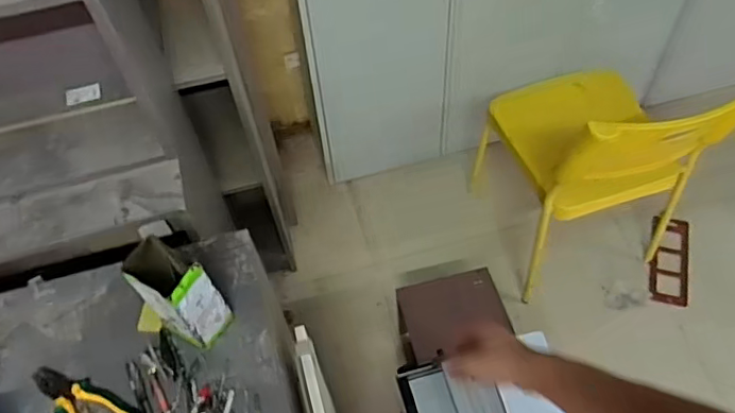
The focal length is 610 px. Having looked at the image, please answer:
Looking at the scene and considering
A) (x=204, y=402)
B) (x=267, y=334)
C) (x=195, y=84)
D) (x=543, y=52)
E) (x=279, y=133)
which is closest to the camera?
(x=204, y=402)

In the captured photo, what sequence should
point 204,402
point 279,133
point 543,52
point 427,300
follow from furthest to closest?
point 279,133 > point 543,52 > point 427,300 > point 204,402

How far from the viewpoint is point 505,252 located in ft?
6.16

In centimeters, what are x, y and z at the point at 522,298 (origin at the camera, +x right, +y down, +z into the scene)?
(47.2, 28.3, 183.8)

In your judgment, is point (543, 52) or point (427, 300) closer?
point (427, 300)

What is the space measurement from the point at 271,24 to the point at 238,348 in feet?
3.98

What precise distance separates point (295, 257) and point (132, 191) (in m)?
0.89

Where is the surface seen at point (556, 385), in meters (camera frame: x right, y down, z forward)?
(0.190, 0.181, 0.599)

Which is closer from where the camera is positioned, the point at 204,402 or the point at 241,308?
the point at 204,402

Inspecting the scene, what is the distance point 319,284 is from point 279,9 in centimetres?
82.0

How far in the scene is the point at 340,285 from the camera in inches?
72.31

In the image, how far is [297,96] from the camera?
207.9 centimetres

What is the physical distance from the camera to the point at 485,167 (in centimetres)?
184.0

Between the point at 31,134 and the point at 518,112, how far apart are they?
114.0 cm

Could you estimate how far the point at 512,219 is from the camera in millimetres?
1834

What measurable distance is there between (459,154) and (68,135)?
52.99 inches

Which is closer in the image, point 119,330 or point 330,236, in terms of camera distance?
point 119,330

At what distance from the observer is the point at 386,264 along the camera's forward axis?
5.943 ft

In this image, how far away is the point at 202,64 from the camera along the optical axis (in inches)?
50.29

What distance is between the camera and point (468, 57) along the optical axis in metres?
1.93

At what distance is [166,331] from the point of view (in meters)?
0.98

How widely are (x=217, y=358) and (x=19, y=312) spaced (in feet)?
1.13

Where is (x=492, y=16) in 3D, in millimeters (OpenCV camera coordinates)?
(368, -554, 1835)
